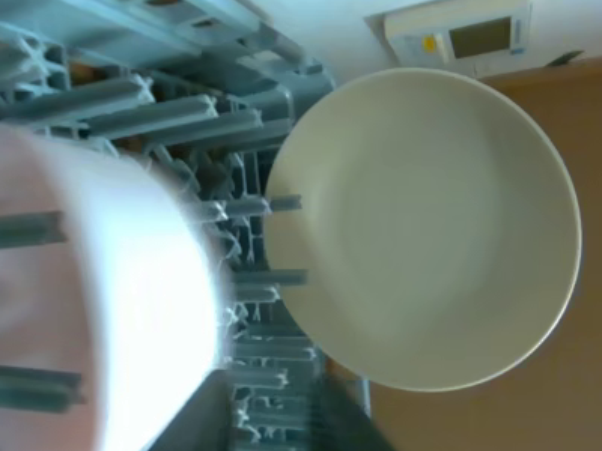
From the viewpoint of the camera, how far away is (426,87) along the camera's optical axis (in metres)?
0.294

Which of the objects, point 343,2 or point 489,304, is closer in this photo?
point 489,304

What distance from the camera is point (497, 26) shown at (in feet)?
1.482

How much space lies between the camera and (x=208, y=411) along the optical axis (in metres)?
0.076

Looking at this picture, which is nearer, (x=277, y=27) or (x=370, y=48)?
(x=277, y=27)

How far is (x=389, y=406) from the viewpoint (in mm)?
669

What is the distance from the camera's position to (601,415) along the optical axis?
58.8 cm

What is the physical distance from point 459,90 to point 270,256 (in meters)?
0.175

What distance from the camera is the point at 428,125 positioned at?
11.94 inches

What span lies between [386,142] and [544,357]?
0.431 m

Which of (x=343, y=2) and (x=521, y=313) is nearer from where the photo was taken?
(x=521, y=313)

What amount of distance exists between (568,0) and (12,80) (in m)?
0.468

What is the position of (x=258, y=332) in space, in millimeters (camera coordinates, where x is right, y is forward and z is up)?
(-36, 408, -90)

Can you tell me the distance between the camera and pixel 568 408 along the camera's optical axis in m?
0.600

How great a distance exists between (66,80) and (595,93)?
61.3 centimetres

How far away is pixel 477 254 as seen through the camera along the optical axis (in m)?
0.307

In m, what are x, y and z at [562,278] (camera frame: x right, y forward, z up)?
(0.139, 0.270, -0.028)

